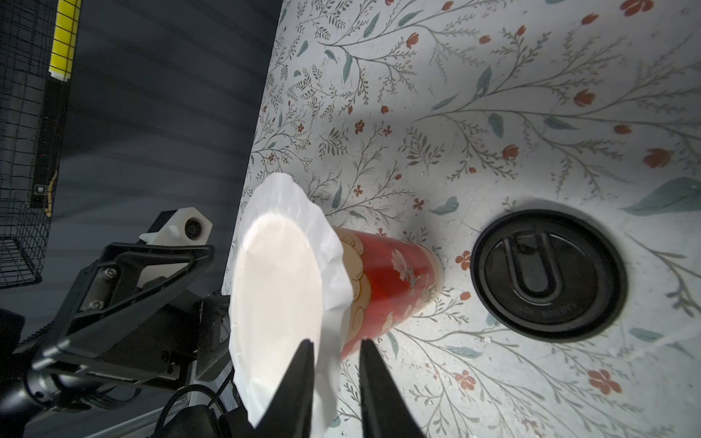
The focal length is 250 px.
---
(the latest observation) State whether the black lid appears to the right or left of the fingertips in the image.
right
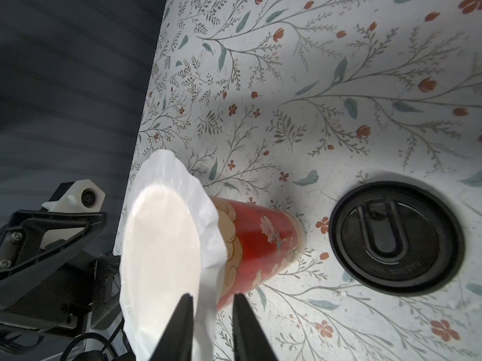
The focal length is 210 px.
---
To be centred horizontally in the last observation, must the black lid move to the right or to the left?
left
